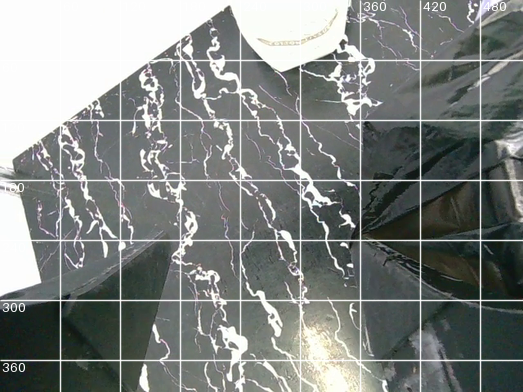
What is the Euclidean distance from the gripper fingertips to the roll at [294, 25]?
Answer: 10.8 inches
